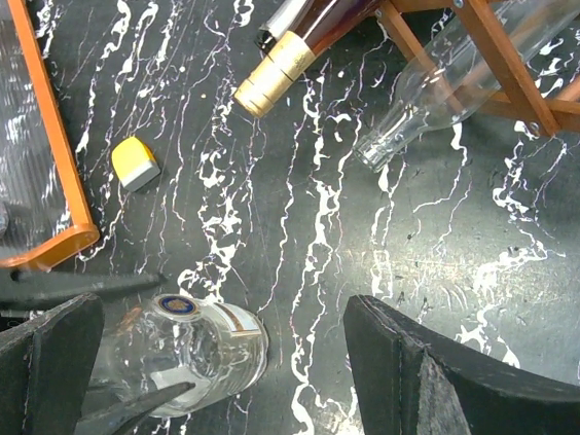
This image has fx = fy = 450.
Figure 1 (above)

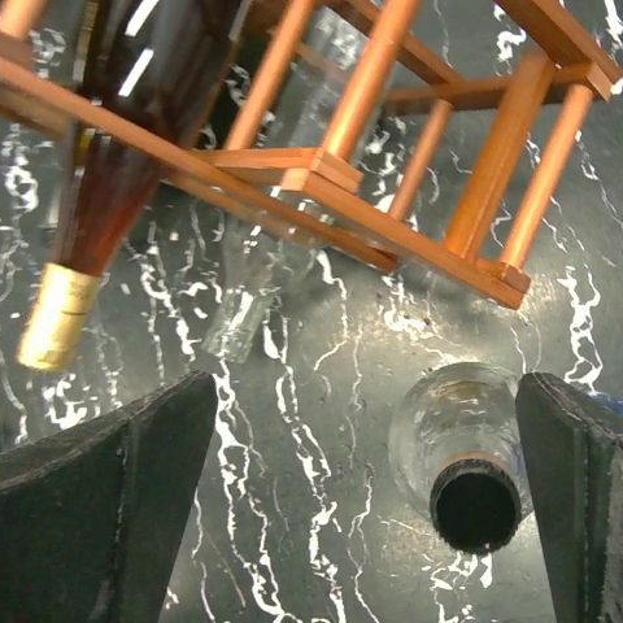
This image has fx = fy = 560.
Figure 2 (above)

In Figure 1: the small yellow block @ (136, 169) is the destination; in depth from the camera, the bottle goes farther
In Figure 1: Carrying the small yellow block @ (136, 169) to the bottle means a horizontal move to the right in the frame.
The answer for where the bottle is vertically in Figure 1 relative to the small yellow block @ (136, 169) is up.
